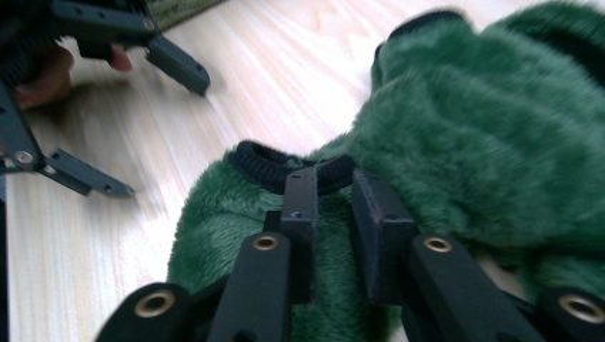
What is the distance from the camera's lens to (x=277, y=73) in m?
0.209

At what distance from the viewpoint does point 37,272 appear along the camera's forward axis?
0.556 ft

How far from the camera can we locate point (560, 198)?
10.1 cm

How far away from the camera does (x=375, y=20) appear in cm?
21.7

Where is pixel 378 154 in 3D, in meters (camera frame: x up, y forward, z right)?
(0.005, 0.105, 0.026)

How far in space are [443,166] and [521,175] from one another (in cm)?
2.5

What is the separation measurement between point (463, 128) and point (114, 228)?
0.182 m

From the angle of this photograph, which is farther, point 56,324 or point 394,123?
point 56,324

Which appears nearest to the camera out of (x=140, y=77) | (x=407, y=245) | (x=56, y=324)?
(x=407, y=245)

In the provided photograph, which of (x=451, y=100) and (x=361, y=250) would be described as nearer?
(x=361, y=250)

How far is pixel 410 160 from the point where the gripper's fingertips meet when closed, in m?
0.033

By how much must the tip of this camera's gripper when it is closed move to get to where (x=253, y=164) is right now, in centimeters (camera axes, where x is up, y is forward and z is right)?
(0.9, 0.9, -2.8)

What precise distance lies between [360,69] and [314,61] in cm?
3.2

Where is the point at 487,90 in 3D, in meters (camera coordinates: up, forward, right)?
(0.031, 0.118, 0.071)

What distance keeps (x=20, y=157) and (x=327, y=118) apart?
154mm

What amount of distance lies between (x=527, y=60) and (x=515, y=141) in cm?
4.5

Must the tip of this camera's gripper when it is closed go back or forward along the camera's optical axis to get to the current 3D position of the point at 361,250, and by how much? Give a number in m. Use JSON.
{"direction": "back", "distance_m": 0.027}

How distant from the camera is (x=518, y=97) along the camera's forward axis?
11.5 centimetres

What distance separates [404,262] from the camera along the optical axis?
0.238 feet

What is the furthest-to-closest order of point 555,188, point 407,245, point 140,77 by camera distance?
point 140,77
point 555,188
point 407,245

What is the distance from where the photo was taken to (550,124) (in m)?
0.104

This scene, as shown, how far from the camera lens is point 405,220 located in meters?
0.071

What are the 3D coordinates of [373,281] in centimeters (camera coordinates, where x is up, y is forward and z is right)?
(-2.7, 7.6, 1.8)

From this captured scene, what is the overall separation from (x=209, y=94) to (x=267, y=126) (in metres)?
0.055

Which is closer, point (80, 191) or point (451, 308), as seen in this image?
point (451, 308)

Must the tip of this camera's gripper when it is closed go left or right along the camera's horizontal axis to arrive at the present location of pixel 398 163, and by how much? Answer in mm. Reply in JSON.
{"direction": "right", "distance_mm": 26}

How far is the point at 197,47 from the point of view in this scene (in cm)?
24.1
